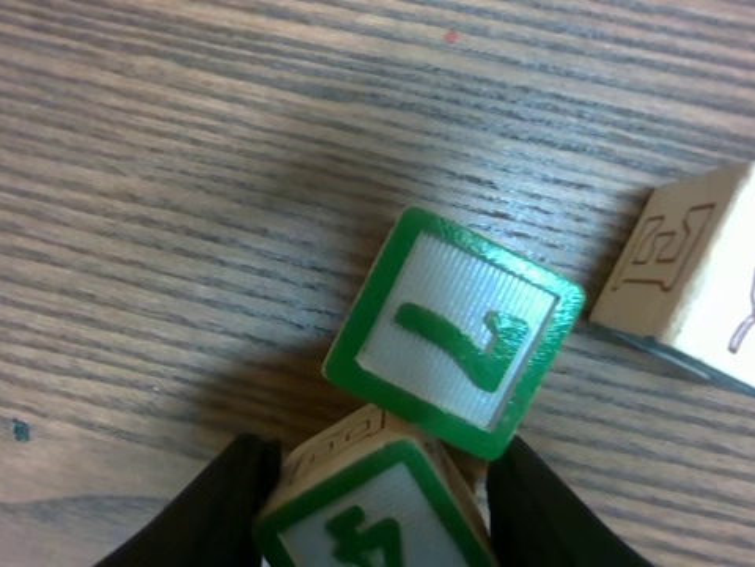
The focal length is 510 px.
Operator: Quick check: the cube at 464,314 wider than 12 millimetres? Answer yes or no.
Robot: yes
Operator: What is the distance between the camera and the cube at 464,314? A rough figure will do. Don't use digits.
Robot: seventy-five millimetres
